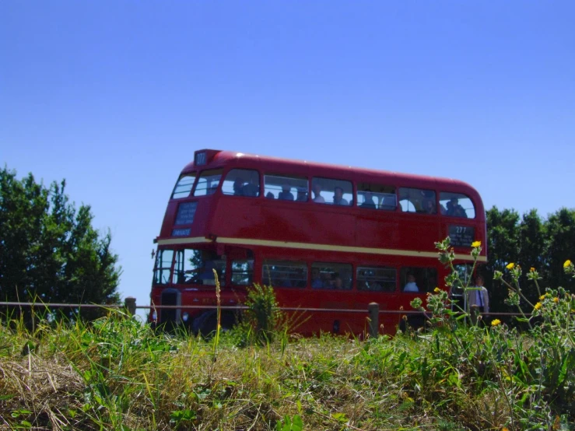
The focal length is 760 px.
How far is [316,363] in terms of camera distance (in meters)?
6.47

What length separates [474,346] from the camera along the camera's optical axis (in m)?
6.72

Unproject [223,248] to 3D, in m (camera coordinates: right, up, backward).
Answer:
(-1.39, -0.72, -16.66)

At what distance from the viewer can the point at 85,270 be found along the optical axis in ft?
83.4

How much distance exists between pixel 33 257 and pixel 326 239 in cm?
1164

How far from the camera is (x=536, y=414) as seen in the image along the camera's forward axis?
5.54 metres

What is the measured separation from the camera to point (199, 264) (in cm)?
1706

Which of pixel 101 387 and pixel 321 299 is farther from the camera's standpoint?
pixel 321 299

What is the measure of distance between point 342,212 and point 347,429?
1281 cm

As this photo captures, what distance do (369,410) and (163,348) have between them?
5.52ft

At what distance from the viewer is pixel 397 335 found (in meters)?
8.84

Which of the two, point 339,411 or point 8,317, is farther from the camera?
point 8,317

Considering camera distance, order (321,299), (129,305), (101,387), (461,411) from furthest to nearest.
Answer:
1. (321,299)
2. (129,305)
3. (461,411)
4. (101,387)

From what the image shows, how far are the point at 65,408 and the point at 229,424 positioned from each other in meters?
1.09

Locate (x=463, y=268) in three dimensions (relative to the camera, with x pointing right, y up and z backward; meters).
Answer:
(4.61, -1.38, -19.98)

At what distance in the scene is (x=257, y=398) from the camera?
5.51 meters

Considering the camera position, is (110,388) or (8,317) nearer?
(110,388)

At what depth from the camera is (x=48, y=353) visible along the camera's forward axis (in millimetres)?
5672

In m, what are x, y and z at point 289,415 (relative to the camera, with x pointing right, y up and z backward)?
(0.01, -1.43, -5.45)

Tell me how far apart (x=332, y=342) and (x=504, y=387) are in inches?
97.8

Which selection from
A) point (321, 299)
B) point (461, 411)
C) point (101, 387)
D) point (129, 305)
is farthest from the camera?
point (321, 299)

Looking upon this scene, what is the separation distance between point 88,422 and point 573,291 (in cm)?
2751

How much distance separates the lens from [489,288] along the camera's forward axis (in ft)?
93.7
